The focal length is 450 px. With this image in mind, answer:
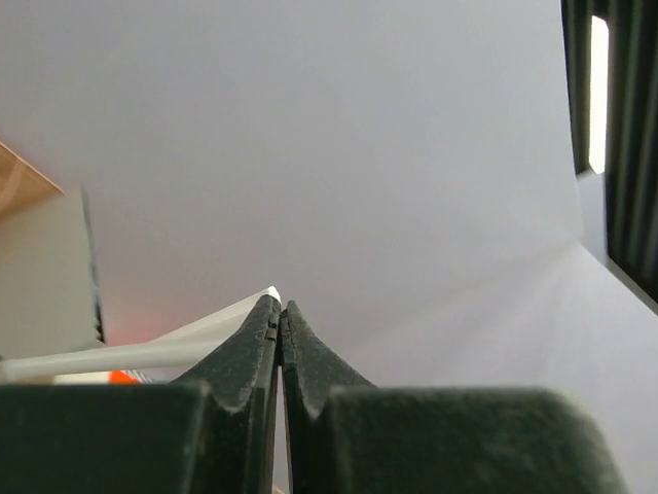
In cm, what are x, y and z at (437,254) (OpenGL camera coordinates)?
(23.2, -1.7, -98.8)

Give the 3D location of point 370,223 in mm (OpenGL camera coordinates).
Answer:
(76, 43, -844)

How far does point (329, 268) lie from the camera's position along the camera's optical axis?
0.890 meters

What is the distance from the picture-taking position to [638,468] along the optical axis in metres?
0.753

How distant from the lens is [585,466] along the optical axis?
0.103ft

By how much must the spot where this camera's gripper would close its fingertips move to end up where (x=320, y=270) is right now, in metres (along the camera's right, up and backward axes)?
(-0.002, -0.027, -0.735)

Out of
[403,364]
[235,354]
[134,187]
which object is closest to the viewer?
[235,354]

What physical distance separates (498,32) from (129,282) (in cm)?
69.5

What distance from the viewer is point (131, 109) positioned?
21.41 inches

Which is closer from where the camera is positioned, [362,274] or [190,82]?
[190,82]

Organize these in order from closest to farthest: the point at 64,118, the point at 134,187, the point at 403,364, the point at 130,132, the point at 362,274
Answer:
1. the point at 64,118
2. the point at 130,132
3. the point at 134,187
4. the point at 362,274
5. the point at 403,364

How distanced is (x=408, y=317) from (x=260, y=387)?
1.029m

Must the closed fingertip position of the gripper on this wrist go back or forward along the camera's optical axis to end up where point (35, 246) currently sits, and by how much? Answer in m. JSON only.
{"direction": "forward", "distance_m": 0.346}

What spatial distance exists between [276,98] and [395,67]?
0.174 meters

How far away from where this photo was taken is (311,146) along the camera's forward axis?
678 mm

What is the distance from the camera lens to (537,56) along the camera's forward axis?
0.711 meters

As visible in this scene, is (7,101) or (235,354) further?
(7,101)

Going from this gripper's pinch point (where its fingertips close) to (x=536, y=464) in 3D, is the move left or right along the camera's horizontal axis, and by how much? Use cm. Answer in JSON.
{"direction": "right", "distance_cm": 3.1}

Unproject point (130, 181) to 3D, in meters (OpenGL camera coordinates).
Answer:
(-0.284, 0.093, -0.611)

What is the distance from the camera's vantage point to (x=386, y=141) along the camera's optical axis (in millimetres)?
722

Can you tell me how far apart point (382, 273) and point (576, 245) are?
435mm

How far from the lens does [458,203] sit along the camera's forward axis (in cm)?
89.2

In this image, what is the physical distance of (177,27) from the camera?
50.0 cm

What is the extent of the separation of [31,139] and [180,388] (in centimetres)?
62.6

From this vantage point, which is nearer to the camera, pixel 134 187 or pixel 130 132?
pixel 130 132

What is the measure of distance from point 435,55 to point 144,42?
394 millimetres

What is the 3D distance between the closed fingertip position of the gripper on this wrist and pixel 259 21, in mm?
482
